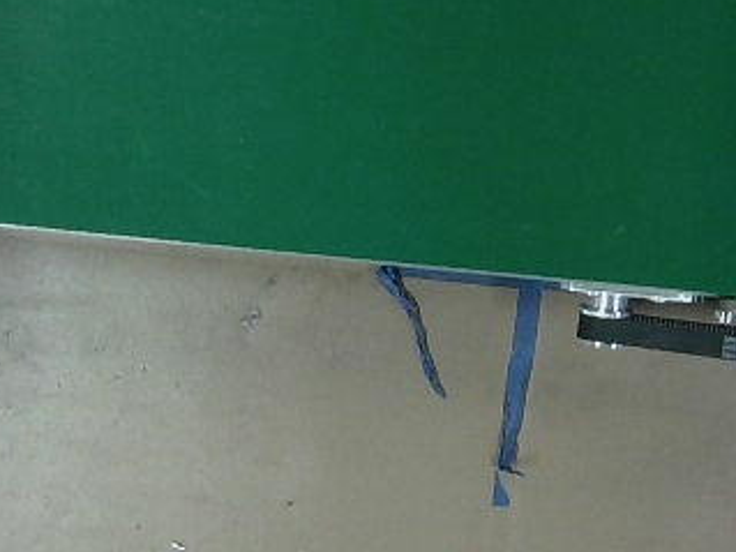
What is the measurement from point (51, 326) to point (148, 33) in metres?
0.151

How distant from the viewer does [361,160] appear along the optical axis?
15.14 inches

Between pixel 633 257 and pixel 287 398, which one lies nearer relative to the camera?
pixel 633 257

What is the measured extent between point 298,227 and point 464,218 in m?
0.060

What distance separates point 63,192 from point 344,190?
10.1 centimetres

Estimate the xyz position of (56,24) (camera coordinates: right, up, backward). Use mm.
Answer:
(-110, 89, -381)

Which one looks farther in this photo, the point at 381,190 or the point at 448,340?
the point at 448,340

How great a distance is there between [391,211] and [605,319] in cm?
9.7

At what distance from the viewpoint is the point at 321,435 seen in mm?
471

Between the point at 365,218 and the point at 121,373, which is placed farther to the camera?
the point at 121,373

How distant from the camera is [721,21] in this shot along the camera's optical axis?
0.376 meters

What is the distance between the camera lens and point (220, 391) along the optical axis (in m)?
0.470

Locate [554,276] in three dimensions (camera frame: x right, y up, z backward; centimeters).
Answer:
(6.7, 0.0, -38.7)

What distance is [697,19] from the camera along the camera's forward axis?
37.6cm

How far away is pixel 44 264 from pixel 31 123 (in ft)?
0.312

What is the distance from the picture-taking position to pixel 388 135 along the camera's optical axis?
1.258 ft

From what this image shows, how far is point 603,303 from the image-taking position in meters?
0.415

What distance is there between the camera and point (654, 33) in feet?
1.237

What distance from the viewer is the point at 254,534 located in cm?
47.7

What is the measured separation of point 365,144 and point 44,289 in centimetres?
17.0

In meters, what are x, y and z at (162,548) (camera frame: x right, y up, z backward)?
(-0.092, -0.121, -0.479)
